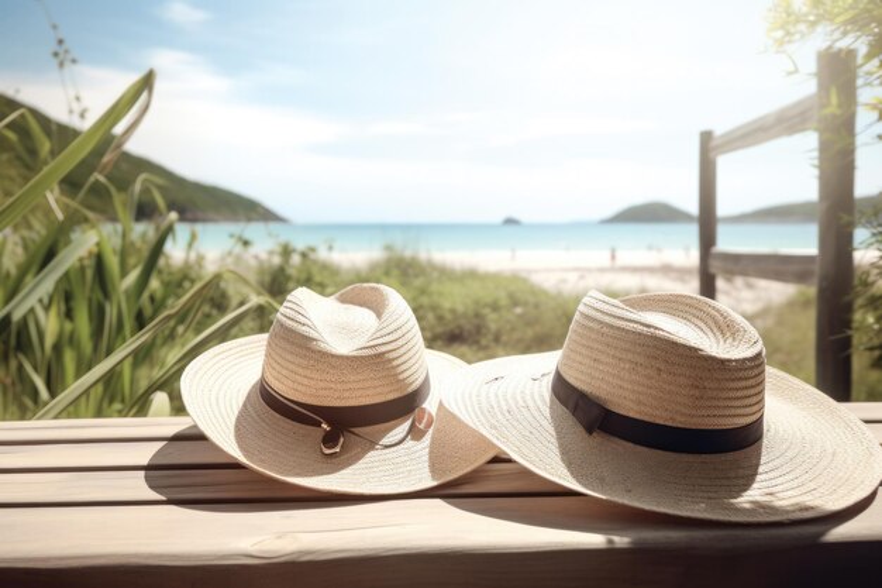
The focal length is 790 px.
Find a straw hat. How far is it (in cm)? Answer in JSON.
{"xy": [336, 396], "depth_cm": 85.6}
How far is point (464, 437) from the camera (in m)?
0.863
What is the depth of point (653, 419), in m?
0.811
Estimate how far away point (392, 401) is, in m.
0.876
